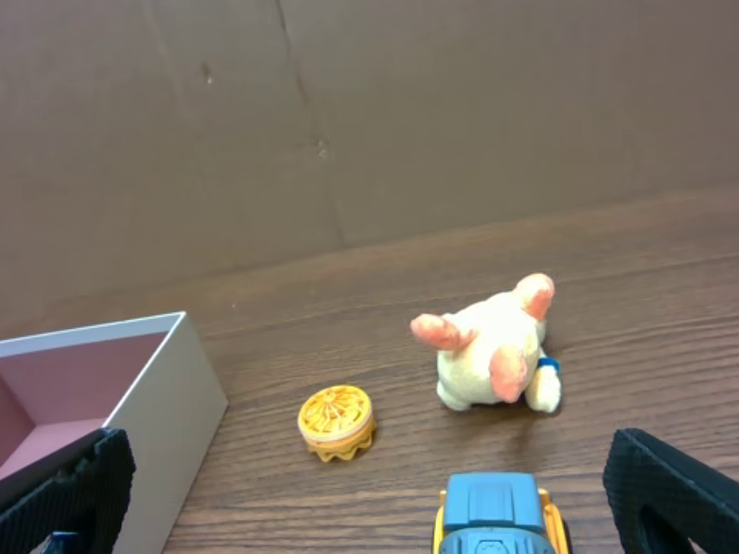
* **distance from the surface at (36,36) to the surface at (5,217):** 24.6 cm
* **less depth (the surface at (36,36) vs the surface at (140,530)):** the surface at (140,530)
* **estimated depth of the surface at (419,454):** 32.5 cm
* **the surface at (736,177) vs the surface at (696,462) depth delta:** 49.3 cm
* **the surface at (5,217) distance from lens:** 64.8 cm
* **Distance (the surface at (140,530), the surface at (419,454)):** 17.2 cm
